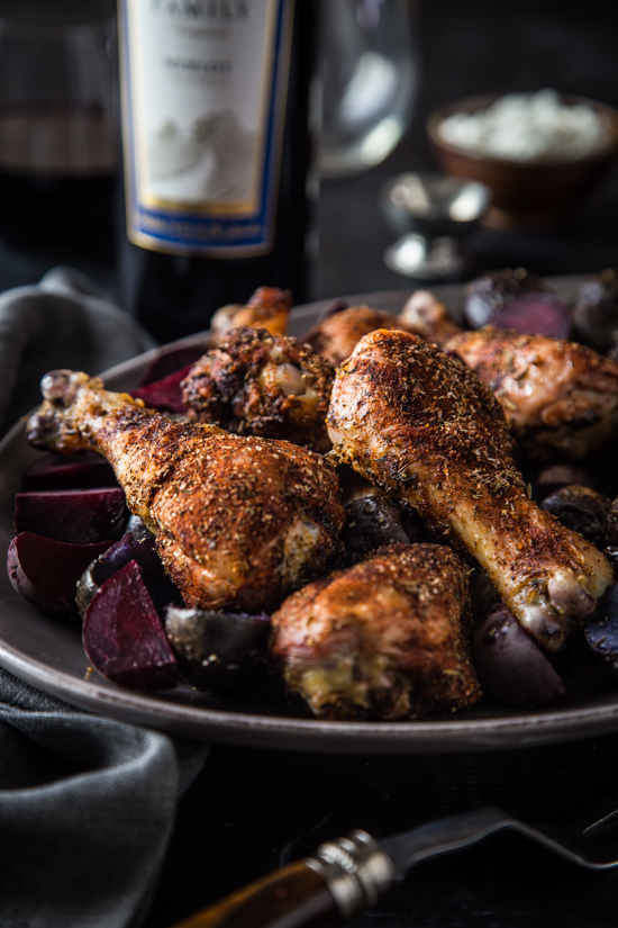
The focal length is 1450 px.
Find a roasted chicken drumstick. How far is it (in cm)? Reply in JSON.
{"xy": [205, 494], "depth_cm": 50.1}
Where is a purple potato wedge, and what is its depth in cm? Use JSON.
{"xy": [128, 634], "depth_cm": 49.1}
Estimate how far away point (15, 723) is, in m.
0.508
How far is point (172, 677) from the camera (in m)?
0.483
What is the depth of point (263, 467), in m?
0.505
